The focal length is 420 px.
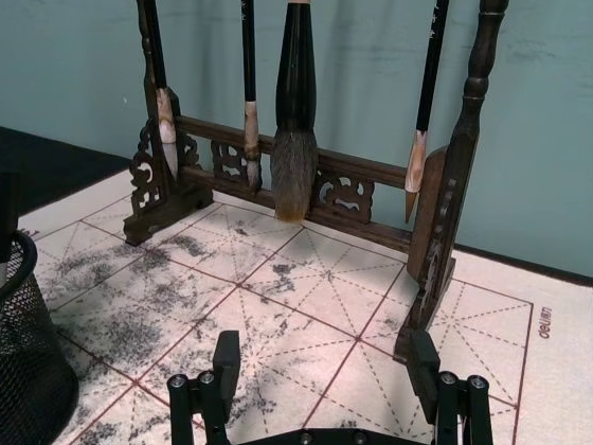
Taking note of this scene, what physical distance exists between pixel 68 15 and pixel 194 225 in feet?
1.059

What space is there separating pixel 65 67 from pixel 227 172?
35.0 cm

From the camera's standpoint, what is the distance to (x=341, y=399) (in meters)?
0.241

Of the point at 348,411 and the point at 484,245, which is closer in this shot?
the point at 348,411

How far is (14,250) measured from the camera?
221mm

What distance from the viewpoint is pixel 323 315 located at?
0.298 meters

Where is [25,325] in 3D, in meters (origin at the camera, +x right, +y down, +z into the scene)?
(-0.127, 0.049, 0.199)

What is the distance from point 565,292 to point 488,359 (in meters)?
0.107

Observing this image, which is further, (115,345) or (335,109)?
(335,109)

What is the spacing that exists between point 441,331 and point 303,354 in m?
0.097

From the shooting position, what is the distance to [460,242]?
38.2 centimetres

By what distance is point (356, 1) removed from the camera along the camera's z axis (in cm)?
34.1

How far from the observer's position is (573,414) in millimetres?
232

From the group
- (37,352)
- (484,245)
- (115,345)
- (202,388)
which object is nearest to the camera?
(202,388)

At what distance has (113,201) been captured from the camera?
0.442m

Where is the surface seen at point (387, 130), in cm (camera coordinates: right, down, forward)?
(8.3, -8.4, 37.9)

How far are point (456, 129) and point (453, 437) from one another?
6.43 inches

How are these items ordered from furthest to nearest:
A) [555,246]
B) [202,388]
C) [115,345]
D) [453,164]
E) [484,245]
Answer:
1. [484,245]
2. [555,246]
3. [115,345]
4. [453,164]
5. [202,388]

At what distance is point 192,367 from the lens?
26.1 centimetres

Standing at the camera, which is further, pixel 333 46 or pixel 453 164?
pixel 333 46

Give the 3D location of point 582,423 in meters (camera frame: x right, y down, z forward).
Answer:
(0.158, 0.111, 0.227)

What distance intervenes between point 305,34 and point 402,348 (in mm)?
197

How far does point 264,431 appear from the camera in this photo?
8.89 inches
